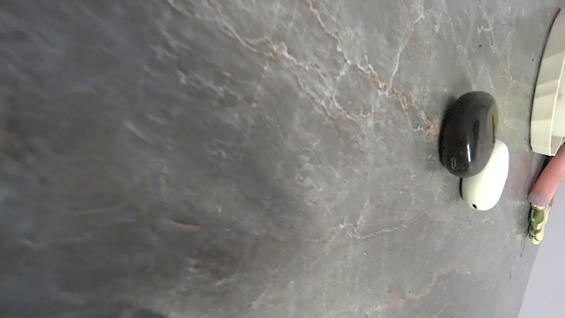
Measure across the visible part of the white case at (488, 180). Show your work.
Physical size ~ 4.4 cm
Edge pixels: (468, 204), (509, 157)
Apparent size = sqrt((509 - 468)**2 + (204 - 157)**2) = 62 px
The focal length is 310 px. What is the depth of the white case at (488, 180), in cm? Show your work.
Depth = focal length * physical size / apparent size = 310 * 4.4 / 62 = 22.0 cm
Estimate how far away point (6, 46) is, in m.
0.054
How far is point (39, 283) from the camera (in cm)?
6.4
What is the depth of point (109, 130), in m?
0.067
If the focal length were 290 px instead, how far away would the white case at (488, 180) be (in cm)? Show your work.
Depth = focal length * physical size / apparent size = 290 * 4.4 / 62 = 20.6 cm
